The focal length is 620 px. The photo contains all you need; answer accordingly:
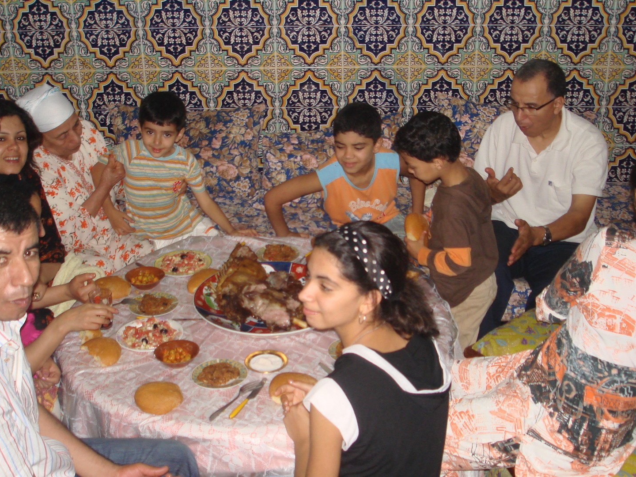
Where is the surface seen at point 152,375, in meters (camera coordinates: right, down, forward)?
(-0.62, 0.52, 2.35)

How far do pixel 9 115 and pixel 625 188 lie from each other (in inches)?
177

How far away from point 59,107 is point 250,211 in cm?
158

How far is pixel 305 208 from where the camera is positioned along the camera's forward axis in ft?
16.0

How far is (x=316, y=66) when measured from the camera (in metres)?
5.09

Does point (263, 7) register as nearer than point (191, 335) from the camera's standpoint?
No

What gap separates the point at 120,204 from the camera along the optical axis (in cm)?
478

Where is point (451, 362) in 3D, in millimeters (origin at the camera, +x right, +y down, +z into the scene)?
(567, 530, 2669)

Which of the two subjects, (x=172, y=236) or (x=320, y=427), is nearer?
(x=320, y=427)

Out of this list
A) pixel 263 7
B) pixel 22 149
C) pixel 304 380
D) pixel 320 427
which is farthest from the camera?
pixel 263 7

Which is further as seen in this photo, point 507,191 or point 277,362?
point 507,191

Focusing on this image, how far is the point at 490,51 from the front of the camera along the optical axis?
16.5 feet

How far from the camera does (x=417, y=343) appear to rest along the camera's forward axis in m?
2.03

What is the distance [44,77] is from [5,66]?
312mm

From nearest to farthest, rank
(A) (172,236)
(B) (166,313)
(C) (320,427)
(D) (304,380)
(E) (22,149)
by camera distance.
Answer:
1. (C) (320,427)
2. (D) (304,380)
3. (B) (166,313)
4. (E) (22,149)
5. (A) (172,236)

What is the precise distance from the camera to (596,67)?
505 cm

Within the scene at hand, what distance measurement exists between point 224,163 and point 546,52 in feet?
8.90

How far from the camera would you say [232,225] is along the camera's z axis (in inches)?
171

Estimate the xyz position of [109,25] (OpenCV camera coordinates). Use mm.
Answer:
(-1655, -1686, 4940)

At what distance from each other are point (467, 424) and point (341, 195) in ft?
6.41

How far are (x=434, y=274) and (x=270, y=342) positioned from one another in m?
1.15

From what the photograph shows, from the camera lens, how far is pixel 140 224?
13.7ft

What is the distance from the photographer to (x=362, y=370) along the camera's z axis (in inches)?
72.2
